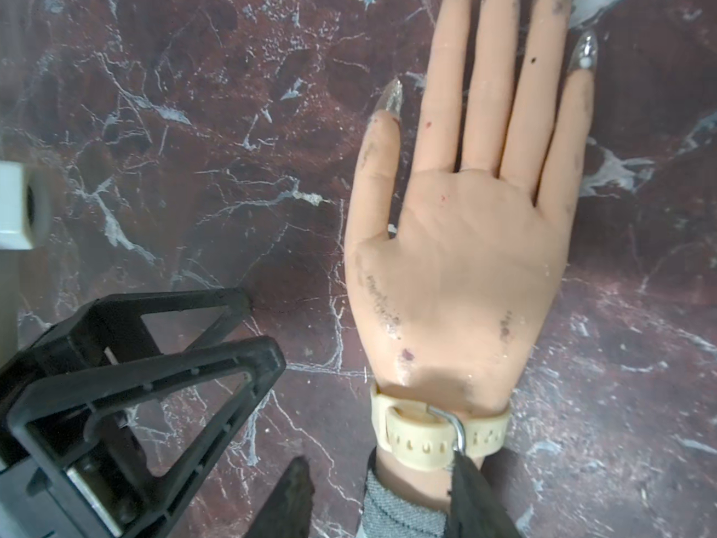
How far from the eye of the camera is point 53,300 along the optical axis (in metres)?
0.38

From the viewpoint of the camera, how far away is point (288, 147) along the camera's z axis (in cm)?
21.8

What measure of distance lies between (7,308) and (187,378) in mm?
89

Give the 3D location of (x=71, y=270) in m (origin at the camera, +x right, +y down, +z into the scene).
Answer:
(-0.264, 0.001, 0.356)

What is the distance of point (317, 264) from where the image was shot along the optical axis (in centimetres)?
21.9

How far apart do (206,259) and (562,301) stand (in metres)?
0.22

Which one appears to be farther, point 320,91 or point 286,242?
point 286,242

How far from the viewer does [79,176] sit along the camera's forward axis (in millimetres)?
329

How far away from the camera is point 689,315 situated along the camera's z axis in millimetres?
136

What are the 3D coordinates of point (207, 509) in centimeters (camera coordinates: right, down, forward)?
(-11.9, 17.8, 30.2)

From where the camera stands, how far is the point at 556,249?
0.13 m

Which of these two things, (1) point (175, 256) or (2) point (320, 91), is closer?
(2) point (320, 91)

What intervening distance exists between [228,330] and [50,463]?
13.1 centimetres

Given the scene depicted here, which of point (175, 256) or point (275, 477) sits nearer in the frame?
point (275, 477)

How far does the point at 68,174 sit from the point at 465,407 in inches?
14.80

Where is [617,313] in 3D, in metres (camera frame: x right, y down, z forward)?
(0.107, 0.017, 0.147)

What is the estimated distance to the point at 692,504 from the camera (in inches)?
5.64

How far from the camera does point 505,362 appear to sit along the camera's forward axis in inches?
5.43

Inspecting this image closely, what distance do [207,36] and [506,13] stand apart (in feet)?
0.62

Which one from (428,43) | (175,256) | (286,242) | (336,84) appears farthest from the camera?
(175,256)

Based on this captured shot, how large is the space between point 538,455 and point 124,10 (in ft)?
1.23

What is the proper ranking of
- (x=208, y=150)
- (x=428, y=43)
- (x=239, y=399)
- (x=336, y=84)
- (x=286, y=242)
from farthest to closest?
(x=208, y=150)
(x=286, y=242)
(x=336, y=84)
(x=428, y=43)
(x=239, y=399)

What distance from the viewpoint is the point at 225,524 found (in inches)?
11.51
